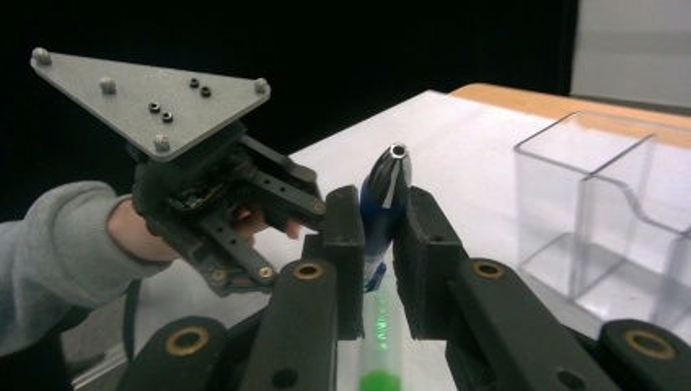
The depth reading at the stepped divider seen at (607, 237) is 0.180 m.
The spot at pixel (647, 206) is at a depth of 0.215 m.
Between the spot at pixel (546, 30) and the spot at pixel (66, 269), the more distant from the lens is the spot at pixel (546, 30).
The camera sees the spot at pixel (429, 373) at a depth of 0.214 m.
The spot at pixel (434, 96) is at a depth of 0.581 m.
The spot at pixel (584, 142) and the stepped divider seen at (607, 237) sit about 0.076 m from each other.
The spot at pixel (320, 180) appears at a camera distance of 0.451 m.
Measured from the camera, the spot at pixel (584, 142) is 0.228 m away.
